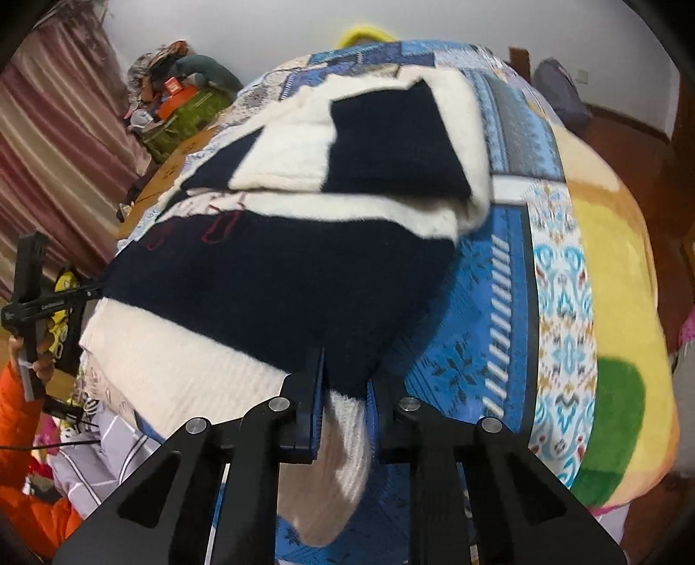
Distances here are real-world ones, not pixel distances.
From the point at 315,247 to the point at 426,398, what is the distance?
0.10 meters

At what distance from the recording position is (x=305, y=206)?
7.19 inches

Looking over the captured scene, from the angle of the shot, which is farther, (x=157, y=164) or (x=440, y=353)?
(x=157, y=164)

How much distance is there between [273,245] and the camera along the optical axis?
0.16 m

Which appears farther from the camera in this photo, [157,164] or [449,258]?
[157,164]

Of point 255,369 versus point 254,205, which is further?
point 254,205

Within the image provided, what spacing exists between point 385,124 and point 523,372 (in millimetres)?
200

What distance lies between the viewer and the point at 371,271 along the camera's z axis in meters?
0.13

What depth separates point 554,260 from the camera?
14.1cm

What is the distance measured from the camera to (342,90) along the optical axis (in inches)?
10.49

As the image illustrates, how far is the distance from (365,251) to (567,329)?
0.443 feet

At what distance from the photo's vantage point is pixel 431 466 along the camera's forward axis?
2.00 inches

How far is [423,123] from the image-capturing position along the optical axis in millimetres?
171

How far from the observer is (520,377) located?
118mm

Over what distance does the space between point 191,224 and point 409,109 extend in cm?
20.9

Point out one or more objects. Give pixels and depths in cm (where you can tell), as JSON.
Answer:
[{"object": "navy-banded sleeve", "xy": [391, 144], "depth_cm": 17.4}, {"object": "orange sleeve", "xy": [18, 435]}]

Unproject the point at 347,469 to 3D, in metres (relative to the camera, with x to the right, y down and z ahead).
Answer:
(0.003, 0.070, 0.087)

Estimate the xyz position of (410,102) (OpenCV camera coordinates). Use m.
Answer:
(0.061, -0.158, 0.184)
